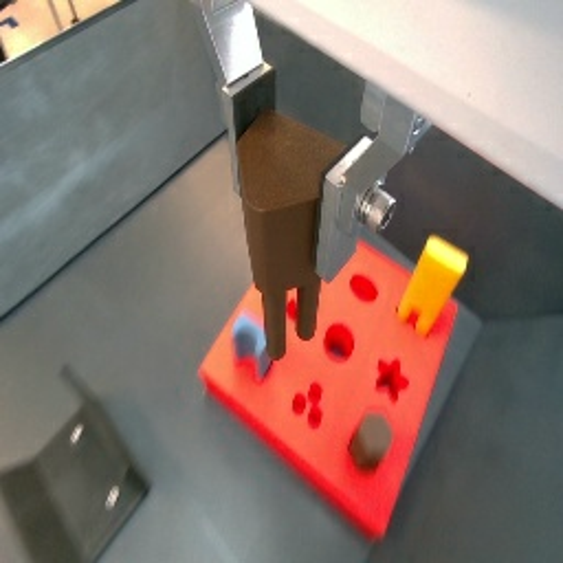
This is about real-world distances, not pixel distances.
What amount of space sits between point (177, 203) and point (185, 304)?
15.0 cm

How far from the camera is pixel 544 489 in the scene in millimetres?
297

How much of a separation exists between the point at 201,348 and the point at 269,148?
0.362m

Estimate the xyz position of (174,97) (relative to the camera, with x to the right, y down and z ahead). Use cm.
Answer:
(-17.3, -23.7, 58.8)

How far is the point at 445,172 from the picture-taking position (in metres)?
0.427

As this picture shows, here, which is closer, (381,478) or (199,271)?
(381,478)

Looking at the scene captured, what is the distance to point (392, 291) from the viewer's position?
437mm

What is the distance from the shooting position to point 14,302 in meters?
0.480

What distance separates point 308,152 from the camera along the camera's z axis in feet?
0.403

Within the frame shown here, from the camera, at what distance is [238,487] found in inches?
15.22

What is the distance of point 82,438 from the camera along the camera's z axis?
1.315 feet

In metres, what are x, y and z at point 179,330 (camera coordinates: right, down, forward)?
(-0.131, 0.051, 0.469)

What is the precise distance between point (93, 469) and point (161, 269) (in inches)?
8.56

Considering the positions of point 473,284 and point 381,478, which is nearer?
point 381,478

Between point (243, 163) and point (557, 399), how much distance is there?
0.383m

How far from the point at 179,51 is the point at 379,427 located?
0.547 metres

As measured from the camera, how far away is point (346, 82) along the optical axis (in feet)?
1.526

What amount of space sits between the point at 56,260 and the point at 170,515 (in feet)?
1.077

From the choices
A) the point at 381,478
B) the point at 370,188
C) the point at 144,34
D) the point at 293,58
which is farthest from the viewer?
the point at 144,34

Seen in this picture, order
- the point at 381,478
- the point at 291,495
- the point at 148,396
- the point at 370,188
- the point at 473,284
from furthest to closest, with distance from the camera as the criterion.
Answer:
the point at 473,284, the point at 148,396, the point at 291,495, the point at 381,478, the point at 370,188

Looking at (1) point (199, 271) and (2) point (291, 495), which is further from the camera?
(1) point (199, 271)

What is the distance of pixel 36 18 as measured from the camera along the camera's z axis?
6.610 ft

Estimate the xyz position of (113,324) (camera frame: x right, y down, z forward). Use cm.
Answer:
(-22.4, 4.5, 47.3)
